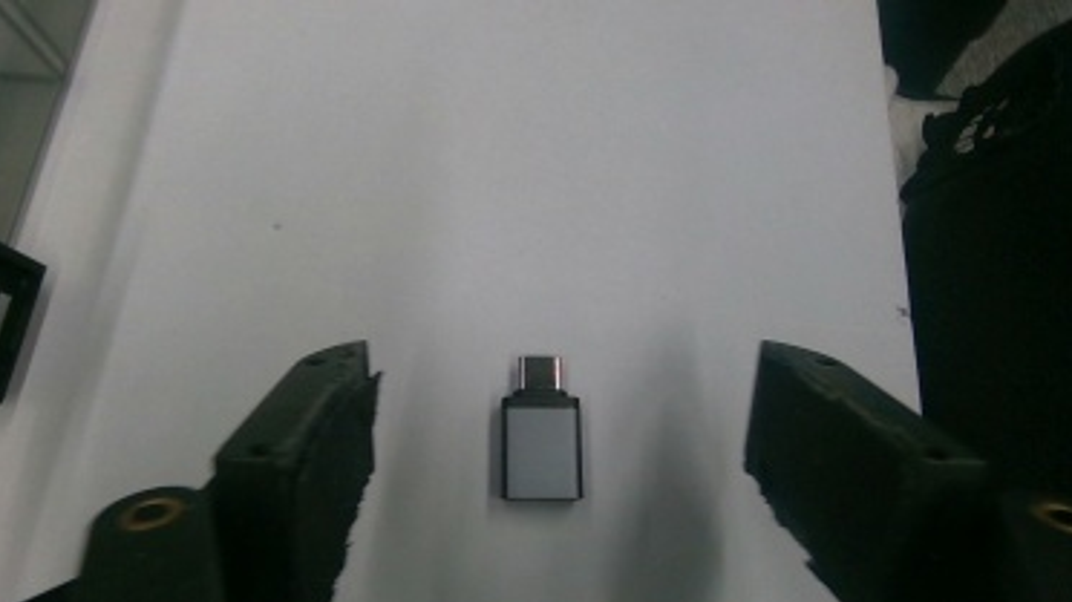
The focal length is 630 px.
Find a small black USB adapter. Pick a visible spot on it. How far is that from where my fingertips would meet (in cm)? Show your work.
Where the fingertips would meet: at (560, 387), depth ≈ 11.4 cm
Small black USB adapter: at (543, 447), depth ≈ 11.3 cm
Ahead = object depth − fingertip depth = 11.3 − 11.4 = -0.1 cm
Right of the fingertips ≈ -0.3 cm
Down from the fingertips ≈ 1.1 cm
Straight-line distance = √(ahead² + right² + down²) = √((-0.1)² + (-0.3)² + 1.1²) = 1.1 cm
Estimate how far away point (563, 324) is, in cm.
12.6
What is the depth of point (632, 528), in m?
0.115
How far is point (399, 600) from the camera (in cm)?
11.0
